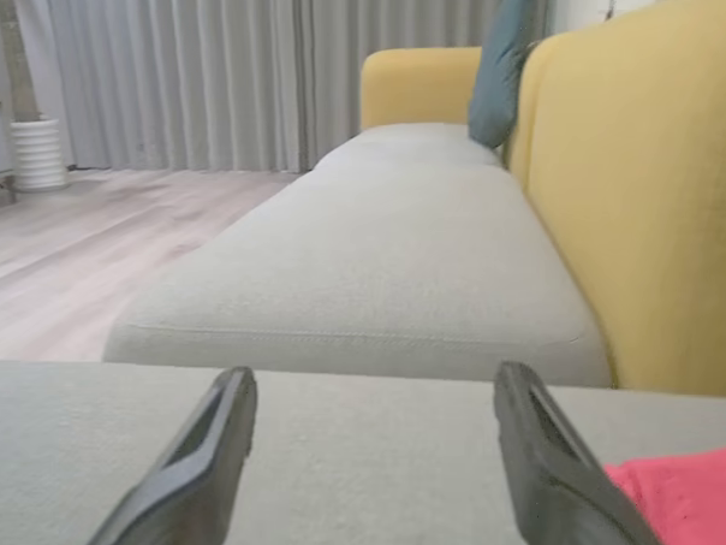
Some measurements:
(1) Work out how far the spot at x=393, y=64 is from the camera's viewpoint.
Solution: 2.8 m
(2) How much deeper does the spot at x=22, y=187 sit in the image than the spot at x=665, y=223?
Solution: 2.7 m
(3) If I drew a straight line from the spot at x=207, y=37 to the spot at x=511, y=327, how long would it be?
Solution: 3.6 m
(4) Give the depth of the spot at x=375, y=202 relative to the camera.
Solution: 1.0 m
